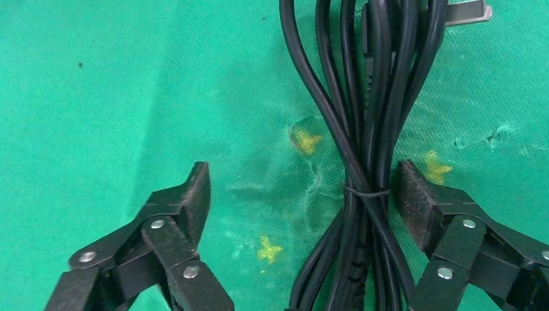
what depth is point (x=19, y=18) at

It's 198 mm away.

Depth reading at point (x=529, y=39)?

Roughly 129 mm from the viewpoint.

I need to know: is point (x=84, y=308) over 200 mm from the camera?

no

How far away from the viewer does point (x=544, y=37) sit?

It's roughly 128 mm from the lens.

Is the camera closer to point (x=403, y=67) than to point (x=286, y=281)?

yes

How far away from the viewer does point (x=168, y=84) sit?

The camera is 177 mm from point (x=168, y=84).

